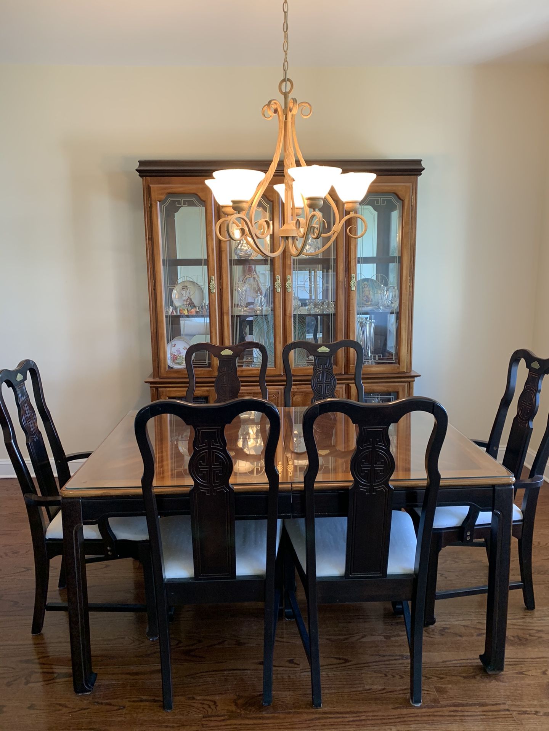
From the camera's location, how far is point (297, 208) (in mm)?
1957

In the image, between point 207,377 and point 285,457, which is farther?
point 207,377

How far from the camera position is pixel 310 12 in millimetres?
2469

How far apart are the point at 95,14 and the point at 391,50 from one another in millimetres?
1691

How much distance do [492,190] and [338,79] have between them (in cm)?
127

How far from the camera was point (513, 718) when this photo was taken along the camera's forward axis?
151 centimetres

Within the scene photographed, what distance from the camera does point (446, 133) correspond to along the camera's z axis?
3230mm

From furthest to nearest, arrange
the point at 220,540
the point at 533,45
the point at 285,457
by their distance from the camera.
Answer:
the point at 533,45
the point at 285,457
the point at 220,540

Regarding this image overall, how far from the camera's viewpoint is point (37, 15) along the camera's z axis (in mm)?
2477

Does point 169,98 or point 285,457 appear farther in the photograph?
point 169,98

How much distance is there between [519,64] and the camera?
316 cm

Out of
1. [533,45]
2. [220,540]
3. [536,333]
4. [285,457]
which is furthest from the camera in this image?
[536,333]

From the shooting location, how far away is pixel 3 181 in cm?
315

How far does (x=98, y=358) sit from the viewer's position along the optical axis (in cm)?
336

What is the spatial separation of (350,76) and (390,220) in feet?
3.30

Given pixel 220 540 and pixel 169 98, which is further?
pixel 169 98

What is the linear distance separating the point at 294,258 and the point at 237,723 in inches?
94.2

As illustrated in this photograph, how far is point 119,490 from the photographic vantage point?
1.52m

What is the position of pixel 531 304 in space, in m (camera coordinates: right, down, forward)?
(1.83, -0.43, 3.44)

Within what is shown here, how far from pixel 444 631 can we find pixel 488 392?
2.05 m

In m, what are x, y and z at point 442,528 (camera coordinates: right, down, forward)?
(0.61, 0.60, 1.76)

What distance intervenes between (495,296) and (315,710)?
2.84m

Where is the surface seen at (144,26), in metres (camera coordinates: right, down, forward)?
(-0.70, -1.82, 2.59)
